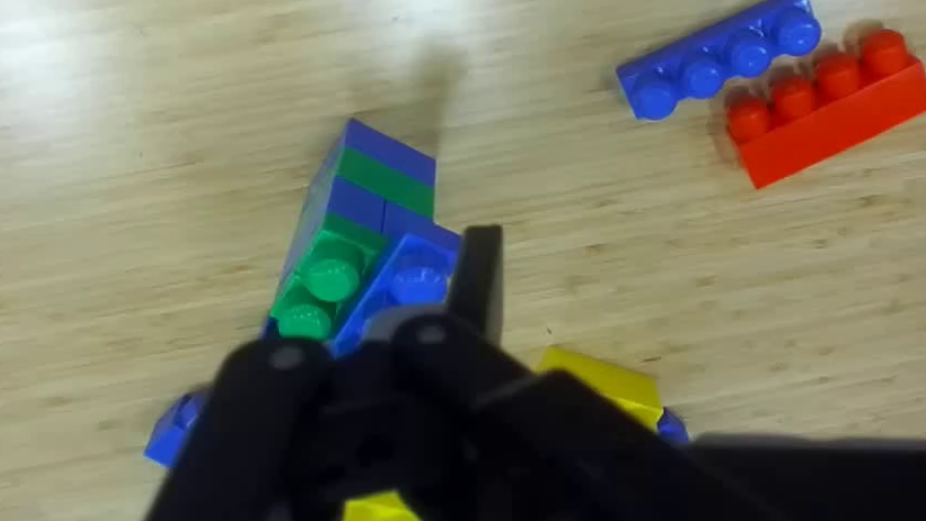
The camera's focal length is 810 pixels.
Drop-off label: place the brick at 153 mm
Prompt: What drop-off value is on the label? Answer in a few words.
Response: 153 mm

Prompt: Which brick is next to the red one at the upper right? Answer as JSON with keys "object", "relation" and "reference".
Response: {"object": "blue brick", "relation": "next to", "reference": "red brick"}

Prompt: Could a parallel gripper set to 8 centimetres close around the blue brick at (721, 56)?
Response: Yes

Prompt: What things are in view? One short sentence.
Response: Red, blue, green and yellow toy bricks and a black gripper are on a wooden surface.

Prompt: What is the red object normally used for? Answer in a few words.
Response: Building toy structures

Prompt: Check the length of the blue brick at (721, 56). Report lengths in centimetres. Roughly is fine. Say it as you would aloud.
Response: Twelve centimetres

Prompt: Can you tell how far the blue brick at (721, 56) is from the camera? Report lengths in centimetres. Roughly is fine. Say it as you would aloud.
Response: Fifty centimetres

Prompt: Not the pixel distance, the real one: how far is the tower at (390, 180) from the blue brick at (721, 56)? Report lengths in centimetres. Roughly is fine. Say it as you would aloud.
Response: Twenty-one centimetres

